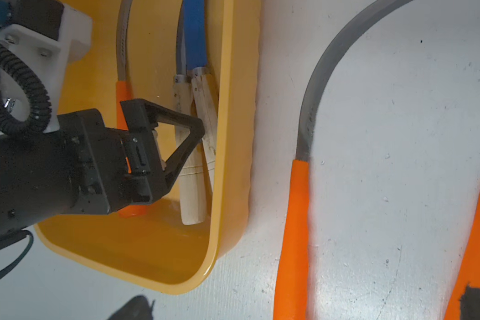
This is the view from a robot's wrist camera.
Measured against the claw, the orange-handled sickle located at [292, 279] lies right.
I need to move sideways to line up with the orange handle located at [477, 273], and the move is 0.13m right.
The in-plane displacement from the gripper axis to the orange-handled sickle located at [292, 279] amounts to 0.01m right and 0.12m down.
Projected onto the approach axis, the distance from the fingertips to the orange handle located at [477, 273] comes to 0.08m.
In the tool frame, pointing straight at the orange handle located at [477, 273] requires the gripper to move down.
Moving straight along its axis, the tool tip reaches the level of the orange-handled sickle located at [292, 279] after 0.11m.
